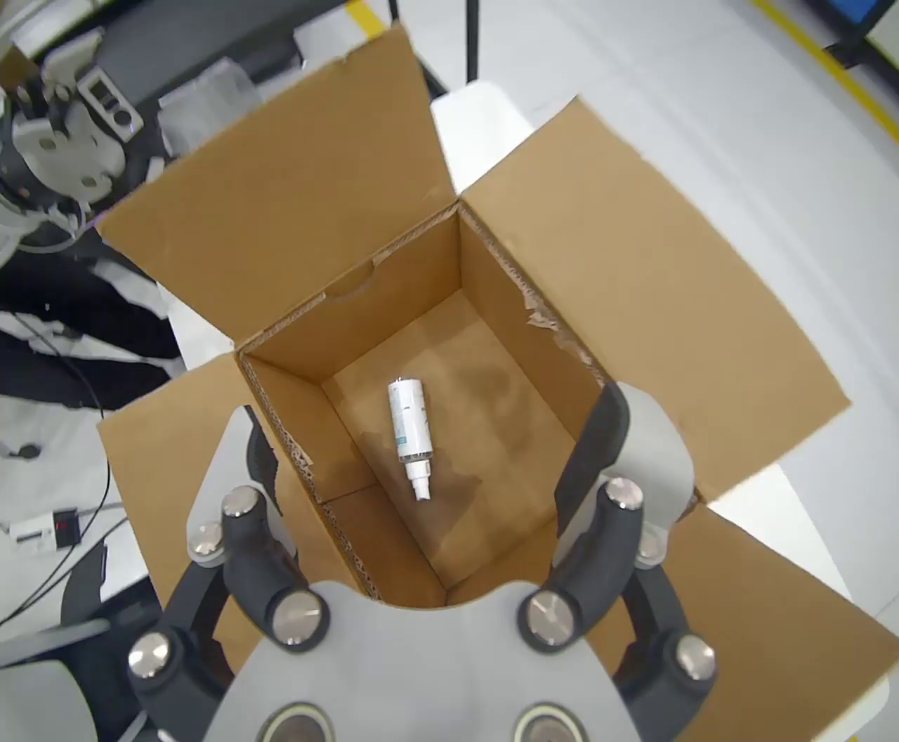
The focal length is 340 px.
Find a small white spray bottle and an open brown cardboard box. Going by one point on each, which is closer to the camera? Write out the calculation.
Small white spray bottle: at (407, 424), depth ~ 37.2 cm
Open brown cardboard box: at (632, 280), depth ~ 24.2 cm
Compare the depths: 24.2 < 37.2
Closer to the camera: open brown cardboard box
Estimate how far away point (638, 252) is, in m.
0.242
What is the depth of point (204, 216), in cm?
21.0
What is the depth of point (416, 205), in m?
0.276
